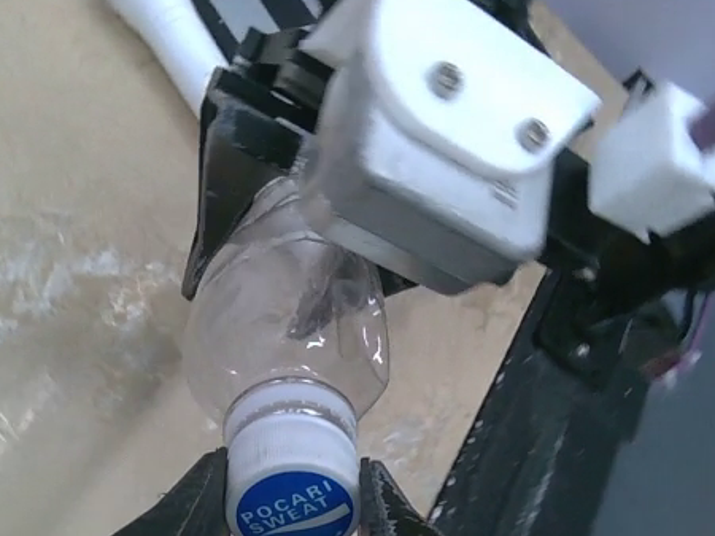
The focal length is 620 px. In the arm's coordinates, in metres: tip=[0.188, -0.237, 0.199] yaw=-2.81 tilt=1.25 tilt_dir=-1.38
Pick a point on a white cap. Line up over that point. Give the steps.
White cap: at (291, 430)
Spot straight below the gripper: (293, 465)
Gap right in the picture ≈ -0.008 m
Gap up in the picture ≈ 0.003 m
Picture right, in the arm's axes = (cos(yaw), sin(yaw)) = (cos(-2.81), sin(-2.81)) = (-0.946, -0.326)
Picture up, in the arm's axes = (-sin(yaw), cos(yaw)) = (0.326, -0.946)
Move = gap right × picture right + gap up × picture up = -0.008 × (-0.946, -0.326) + 0.003 × (0.326, -0.946) = (0.009, 0.000) m
New position = tip + move = (0.188, -0.237) + (0.009, 0.000) = (0.197, -0.237) m
Distance to move = √(0.009² + 0.000²) = 0.009 m
Already lined up (within 0.02 m)? 0.009 < 0.02, so yes
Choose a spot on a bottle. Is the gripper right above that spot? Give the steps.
Bottle: at (288, 334)
Spot straight below the gripper: (293, 465)
Gap right in the picture ≈ -0.003 m
Gap up in the picture ≈ 0.031 m
Picture right, in the arm's axes = (cos(yaw), sin(yaw)) = (cos(-2.81), sin(-2.81)) = (-0.946, -0.326)
Picture up, in the arm's axes = (-sin(yaw), cos(yaw)) = (0.326, -0.946)
Move = gap right × picture right + gap up × picture up = -0.003 × (-0.946, -0.326) + 0.031 × (0.326, -0.946) = (0.013, -0.028) m
New position = tip + move = (0.188, -0.237) + (0.013, -0.028) = (0.201, -0.265) m
Distance to move = √(0.013² + (-0.028)²) = 0.031 m
Lined up (within 0.02 m)? 0.031 ≥ 0.02, so no
